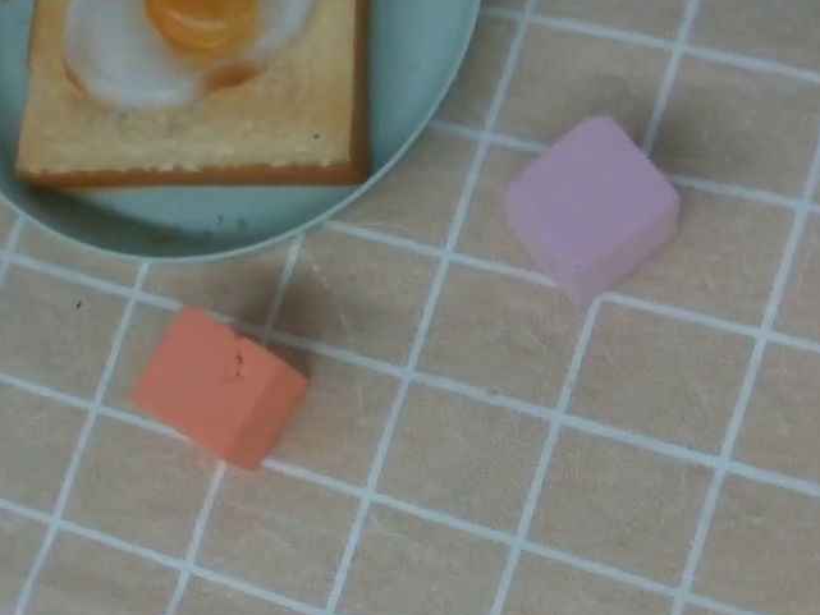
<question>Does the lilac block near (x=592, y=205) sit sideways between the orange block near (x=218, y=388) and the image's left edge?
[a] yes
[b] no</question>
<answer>[b]</answer>
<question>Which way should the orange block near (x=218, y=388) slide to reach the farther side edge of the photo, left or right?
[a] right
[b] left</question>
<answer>[a]</answer>
